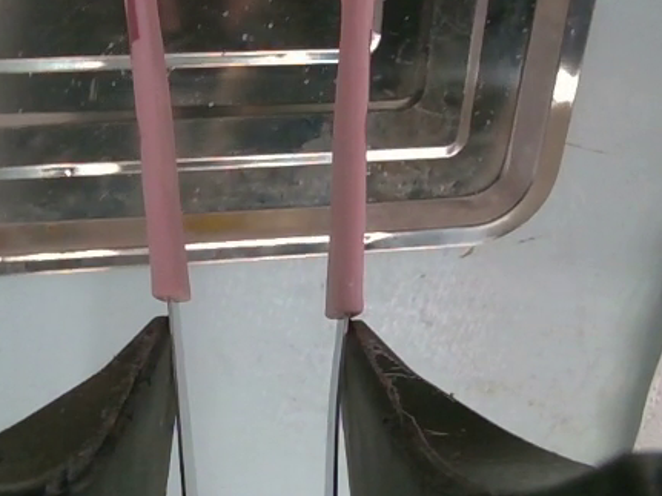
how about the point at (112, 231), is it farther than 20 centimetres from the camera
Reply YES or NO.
YES.
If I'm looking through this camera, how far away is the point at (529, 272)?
It's about 34.9 centimetres away.
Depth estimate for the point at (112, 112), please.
26.2 centimetres from the camera.
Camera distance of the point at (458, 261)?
Approximately 33.7 centimetres.
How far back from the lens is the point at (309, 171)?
The depth is 29.4 centimetres.
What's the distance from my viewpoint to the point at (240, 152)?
Close to 28.3 centimetres.
